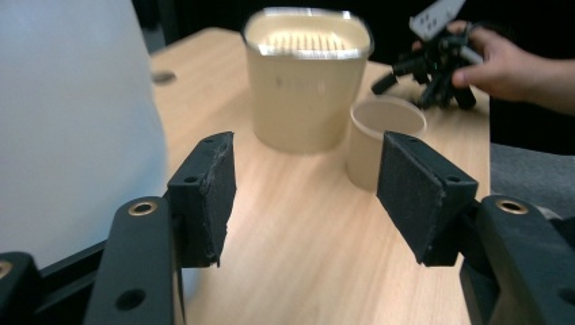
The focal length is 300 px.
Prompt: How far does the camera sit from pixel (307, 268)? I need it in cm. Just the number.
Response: 25.8

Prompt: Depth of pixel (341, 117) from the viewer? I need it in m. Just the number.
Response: 0.347

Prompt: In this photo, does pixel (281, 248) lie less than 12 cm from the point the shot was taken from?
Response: No

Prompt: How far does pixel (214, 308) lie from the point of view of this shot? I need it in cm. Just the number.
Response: 23.1

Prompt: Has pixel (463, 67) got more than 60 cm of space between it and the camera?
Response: No

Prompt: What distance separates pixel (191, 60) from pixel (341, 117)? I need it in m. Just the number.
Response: 0.362

